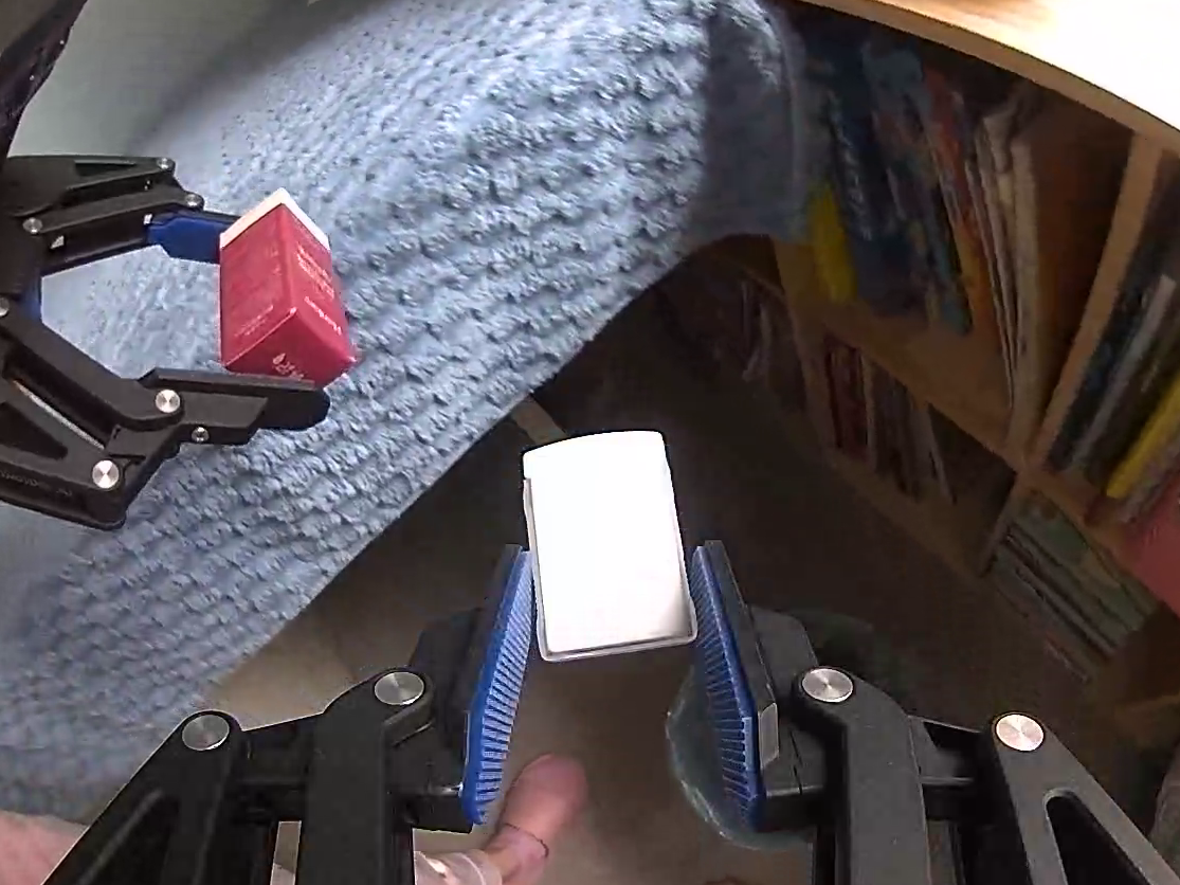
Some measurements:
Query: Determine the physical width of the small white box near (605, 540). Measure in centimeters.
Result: The small white box near (605, 540): about 2.9 cm.
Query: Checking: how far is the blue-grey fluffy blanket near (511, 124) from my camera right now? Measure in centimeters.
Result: Close to 29.2 cm.
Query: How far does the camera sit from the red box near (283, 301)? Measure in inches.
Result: 6.1 in or so.
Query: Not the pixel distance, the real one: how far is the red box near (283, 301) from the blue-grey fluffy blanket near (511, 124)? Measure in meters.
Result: ~0.179 m
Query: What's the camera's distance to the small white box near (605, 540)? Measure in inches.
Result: The camera is 4.8 in from the small white box near (605, 540).
